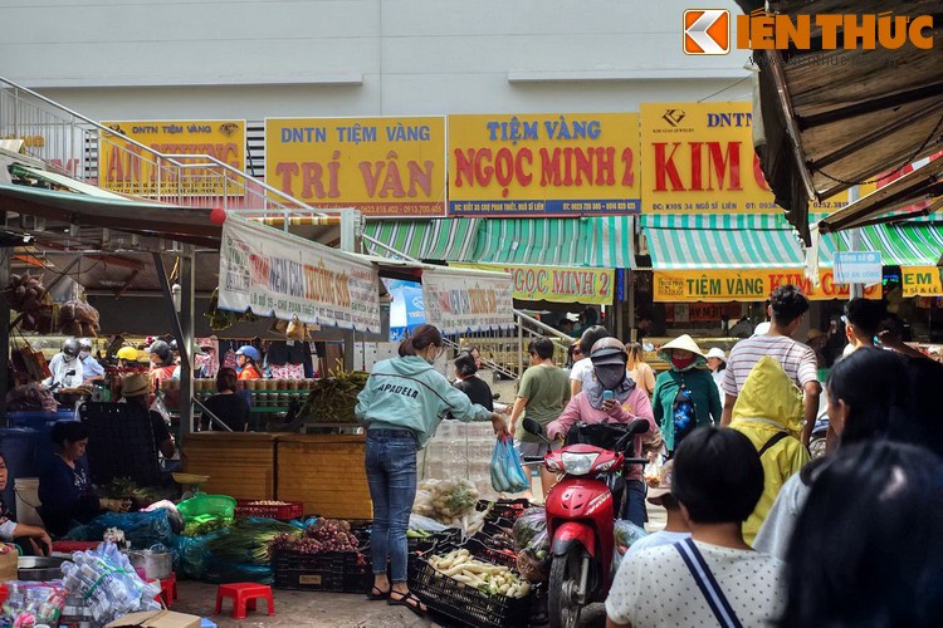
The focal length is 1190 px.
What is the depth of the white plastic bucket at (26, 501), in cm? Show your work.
Edge pixels: (26, 477), (31, 524)
True size ≈ 35.4 cm
Size in the image = sqrt((31 - 26)^2 + (524 - 477)^2) = 47 px
Depth = focal length * true size / size in the image = 1190 * 35.4 / 47 = 896.3 cm
